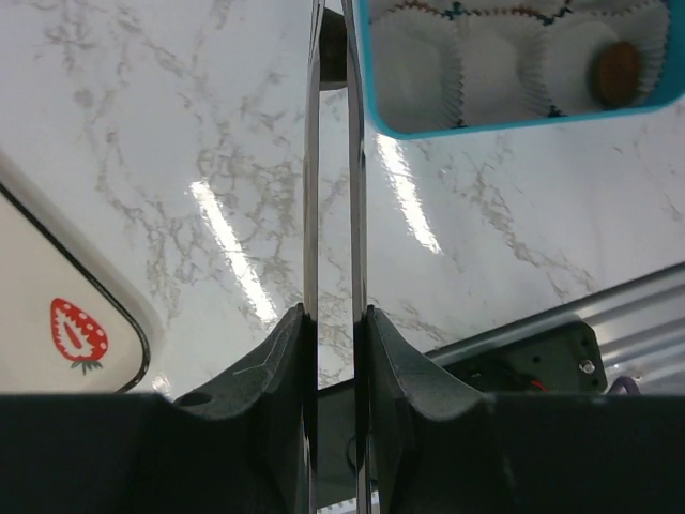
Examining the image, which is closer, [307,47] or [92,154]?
[307,47]

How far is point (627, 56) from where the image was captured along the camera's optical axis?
0.26m

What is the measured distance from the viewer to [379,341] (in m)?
0.11

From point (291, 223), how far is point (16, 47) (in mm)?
219

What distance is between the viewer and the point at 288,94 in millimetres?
289

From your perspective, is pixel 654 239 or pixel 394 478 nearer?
pixel 394 478

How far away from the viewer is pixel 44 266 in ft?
1.07

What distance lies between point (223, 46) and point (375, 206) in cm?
15.1

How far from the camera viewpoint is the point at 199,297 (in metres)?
0.34

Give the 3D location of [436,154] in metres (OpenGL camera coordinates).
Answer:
(0.069, 0.074, -0.300)

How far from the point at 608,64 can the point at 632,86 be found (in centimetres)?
2.1

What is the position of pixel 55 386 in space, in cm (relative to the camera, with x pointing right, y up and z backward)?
(-24.8, -11.1, -35.9)

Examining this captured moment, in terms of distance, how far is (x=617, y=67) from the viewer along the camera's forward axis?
0.867ft

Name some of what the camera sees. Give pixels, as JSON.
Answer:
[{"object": "teal box", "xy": [503, 123]}]

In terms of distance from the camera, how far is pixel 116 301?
319 millimetres

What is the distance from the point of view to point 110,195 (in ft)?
1.02

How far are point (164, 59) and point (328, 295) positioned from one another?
205 millimetres

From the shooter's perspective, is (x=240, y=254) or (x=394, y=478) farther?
(x=240, y=254)
